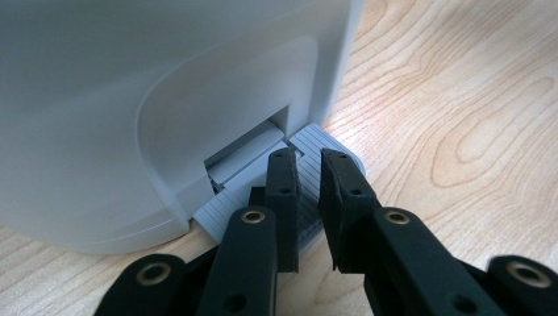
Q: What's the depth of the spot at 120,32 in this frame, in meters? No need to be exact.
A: It's roughly 0.05 m from the lens.
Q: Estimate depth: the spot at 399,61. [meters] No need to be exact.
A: Somewhere near 0.19 m.
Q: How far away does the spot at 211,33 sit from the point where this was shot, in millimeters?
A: Looks like 61 mm.
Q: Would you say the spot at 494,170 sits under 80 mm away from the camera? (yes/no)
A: No.
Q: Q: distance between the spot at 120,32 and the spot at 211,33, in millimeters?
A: My estimate is 18 mm.
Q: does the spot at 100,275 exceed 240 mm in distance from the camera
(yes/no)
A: No.
